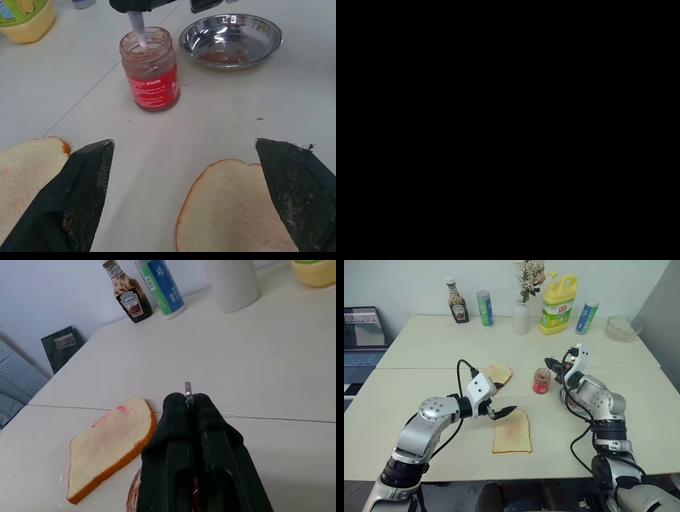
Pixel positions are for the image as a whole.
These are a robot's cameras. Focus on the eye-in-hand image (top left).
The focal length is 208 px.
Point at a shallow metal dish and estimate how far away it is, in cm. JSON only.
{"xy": [231, 39], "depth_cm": 31.5}
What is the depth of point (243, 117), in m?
0.225
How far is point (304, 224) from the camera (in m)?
0.066
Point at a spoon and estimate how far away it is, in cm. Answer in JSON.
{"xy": [138, 28], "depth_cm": 19.9}
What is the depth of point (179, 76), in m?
0.284
